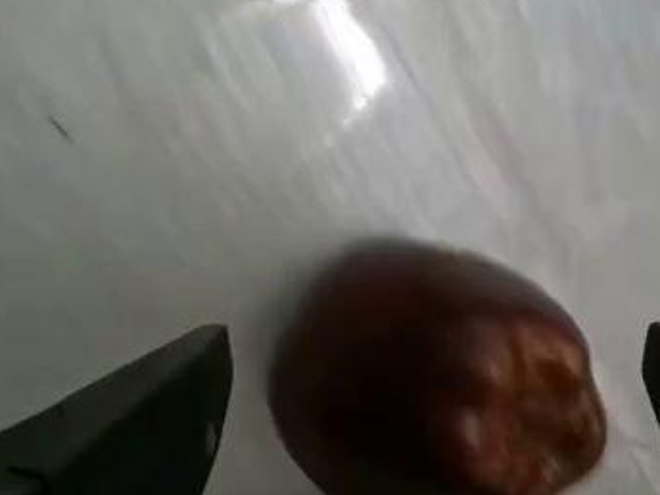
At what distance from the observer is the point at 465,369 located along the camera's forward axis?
0.130 metres

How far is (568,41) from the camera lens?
195 mm

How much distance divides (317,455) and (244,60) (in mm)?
109

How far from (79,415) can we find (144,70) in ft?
0.401

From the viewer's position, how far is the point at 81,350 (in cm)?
17.7

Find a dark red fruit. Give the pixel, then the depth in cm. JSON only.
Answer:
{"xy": [436, 386], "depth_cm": 13.1}

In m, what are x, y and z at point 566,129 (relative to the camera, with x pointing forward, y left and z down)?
(0.197, -0.078, -0.039)

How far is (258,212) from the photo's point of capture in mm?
182

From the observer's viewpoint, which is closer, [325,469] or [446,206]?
[325,469]

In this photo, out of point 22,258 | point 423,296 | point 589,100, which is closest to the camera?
point 423,296

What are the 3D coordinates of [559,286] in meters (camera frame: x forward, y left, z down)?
(0.202, -0.077, 0.013)

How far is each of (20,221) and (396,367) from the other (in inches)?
4.25

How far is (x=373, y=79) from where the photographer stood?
185 millimetres

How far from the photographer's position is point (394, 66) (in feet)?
0.609

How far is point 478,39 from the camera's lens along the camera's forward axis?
19.0 cm

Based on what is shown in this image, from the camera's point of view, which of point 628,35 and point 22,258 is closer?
point 22,258

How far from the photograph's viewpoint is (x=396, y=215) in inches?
7.46
